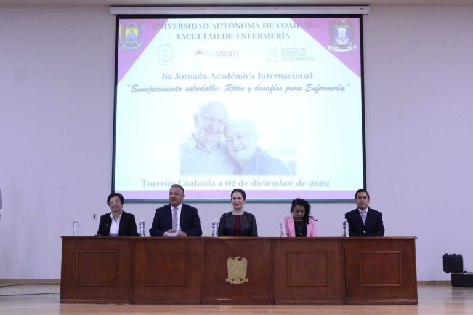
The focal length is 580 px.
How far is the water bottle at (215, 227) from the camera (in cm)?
544.1
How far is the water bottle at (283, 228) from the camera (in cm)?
549.6
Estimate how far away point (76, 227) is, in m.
5.414
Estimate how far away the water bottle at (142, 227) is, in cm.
550.8
